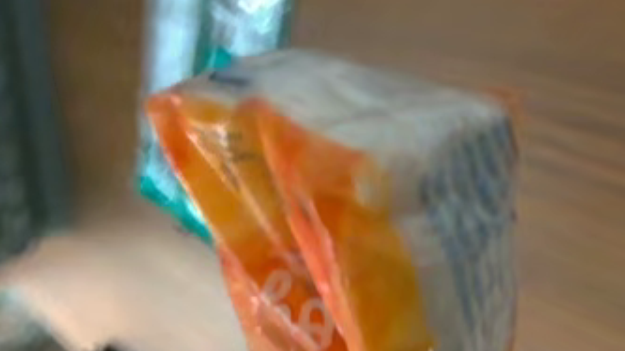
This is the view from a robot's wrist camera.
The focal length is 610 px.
Query: For point (77,278) and point (479,21), how much farther from the camera is the first? No need to be exact.
Result: 0.45 metres.
Query: For point (575,147) and point (481,323), how much farther from the camera is the first? No need to be exact.
Result: 0.16 metres.
Query: For point (89,12) and point (601,222), how much farther from the camera is the first? No need to be exact.
Result: 0.33 metres.
Query: How much distance separates the camera from point (329,136)? No need to be exact.
Result: 0.08 metres.
